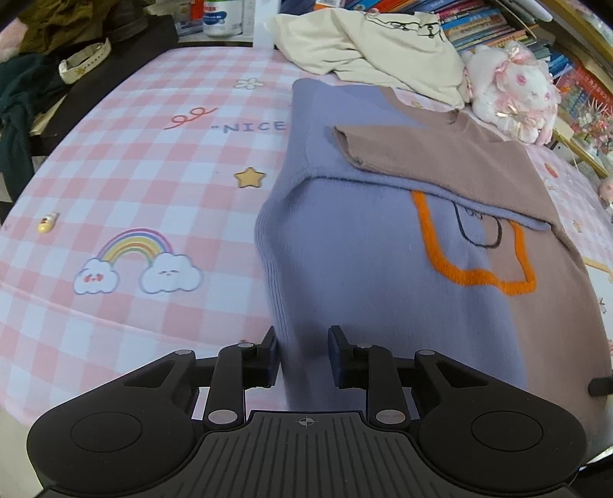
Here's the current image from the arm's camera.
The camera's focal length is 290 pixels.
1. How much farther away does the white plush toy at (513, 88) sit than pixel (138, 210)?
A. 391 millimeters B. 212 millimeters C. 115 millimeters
C. 115 millimeters
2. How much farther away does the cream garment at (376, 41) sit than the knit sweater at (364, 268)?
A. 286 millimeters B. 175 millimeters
B. 175 millimeters
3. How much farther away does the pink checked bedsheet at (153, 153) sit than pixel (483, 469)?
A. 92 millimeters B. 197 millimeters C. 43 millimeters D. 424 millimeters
B. 197 millimeters
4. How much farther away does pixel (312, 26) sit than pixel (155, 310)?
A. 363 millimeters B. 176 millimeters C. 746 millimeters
B. 176 millimeters
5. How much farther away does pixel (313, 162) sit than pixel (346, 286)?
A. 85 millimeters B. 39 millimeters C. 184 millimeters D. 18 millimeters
B. 39 millimeters
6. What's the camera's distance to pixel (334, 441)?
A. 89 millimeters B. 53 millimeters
B. 53 millimeters
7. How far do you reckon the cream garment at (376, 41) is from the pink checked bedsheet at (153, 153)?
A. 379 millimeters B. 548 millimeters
A. 379 millimeters
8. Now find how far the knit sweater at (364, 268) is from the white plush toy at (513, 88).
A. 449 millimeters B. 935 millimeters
A. 449 millimeters
